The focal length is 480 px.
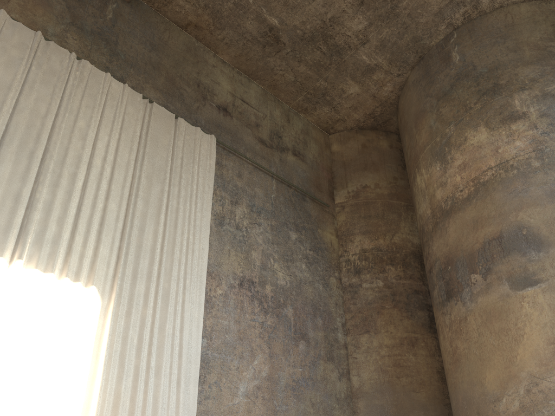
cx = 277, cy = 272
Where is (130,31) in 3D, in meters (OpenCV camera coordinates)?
(-3.03, -4.97, 9.84)

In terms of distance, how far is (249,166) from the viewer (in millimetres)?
10827

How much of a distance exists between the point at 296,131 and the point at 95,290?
7.78 metres

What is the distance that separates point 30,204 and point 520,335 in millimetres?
7759

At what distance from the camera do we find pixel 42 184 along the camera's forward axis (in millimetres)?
6945

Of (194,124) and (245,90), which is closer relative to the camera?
(194,124)

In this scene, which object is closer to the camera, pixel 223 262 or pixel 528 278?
pixel 528 278

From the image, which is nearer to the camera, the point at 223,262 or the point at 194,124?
the point at 223,262

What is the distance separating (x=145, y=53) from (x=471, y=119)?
690 centimetres

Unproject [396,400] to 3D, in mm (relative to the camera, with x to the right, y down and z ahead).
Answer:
(2482, 2676, 9937)

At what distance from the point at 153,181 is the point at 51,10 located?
12.0 ft

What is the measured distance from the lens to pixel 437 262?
998cm

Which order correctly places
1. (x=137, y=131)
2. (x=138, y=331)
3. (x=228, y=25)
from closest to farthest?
(x=138, y=331), (x=137, y=131), (x=228, y=25)

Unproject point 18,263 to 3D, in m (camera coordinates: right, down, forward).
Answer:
(-3.41, -0.12, 6.27)

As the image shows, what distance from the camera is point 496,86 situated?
978 cm

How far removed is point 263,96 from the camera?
40.5 feet

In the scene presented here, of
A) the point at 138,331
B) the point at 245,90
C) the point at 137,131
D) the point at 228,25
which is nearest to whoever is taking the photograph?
the point at 138,331

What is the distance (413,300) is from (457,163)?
3.24m

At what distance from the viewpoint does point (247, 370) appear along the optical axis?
8523mm

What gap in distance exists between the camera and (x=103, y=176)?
775 cm

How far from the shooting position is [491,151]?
30.4 ft

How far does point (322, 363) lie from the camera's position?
32.7ft

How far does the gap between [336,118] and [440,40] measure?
10.7 ft
